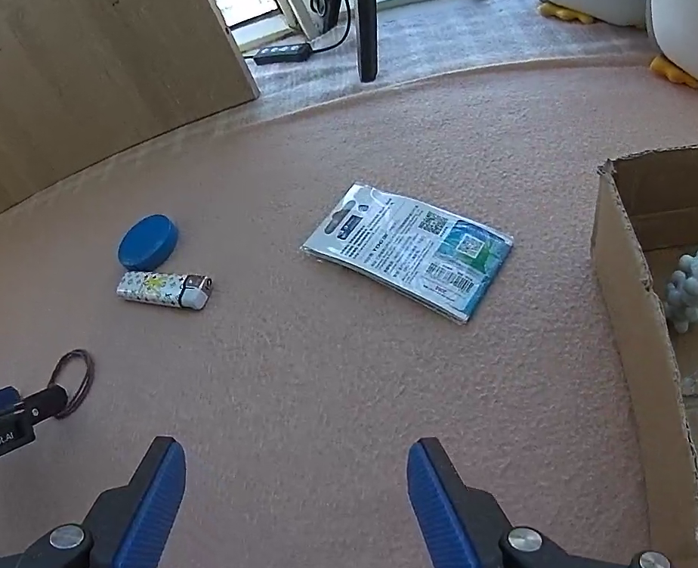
Q1. The point at x=513, y=473 or the point at x=114, y=428, which one's closer?
A1. The point at x=513, y=473, it seems.

Q2. How far apart, point to point, are the point at x=243, y=119 and the point at x=78, y=352?
A2. Roughly 25.3 cm.

Q3. Estimate the real-world distance between the point at x=513, y=473 and the point at x=98, y=63.
A3. My estimate is 48.9 cm.

Q4. How far back from the lens is the point at x=574, y=187?
A4. About 24.9 cm.

Q5. Let me check the distance from the point at x=539, y=302 to the point at x=574, y=187.
A5. It comes to 8.3 cm.

